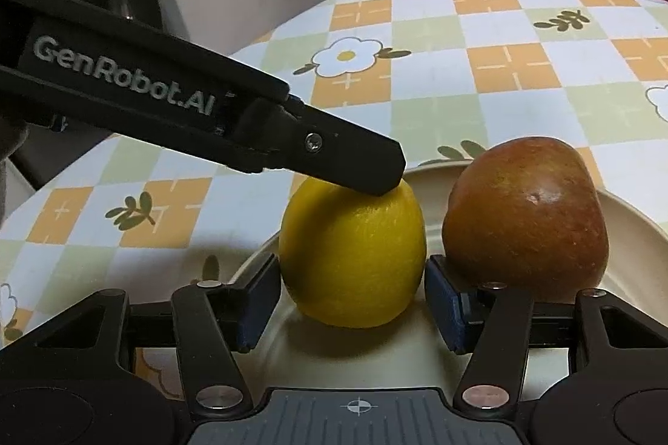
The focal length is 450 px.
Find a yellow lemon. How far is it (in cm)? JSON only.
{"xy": [352, 250], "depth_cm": 12.8}
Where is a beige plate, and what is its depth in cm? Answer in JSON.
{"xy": [298, 351], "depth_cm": 17.1}
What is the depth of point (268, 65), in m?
0.356
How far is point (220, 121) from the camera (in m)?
0.083
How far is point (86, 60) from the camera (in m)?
0.063
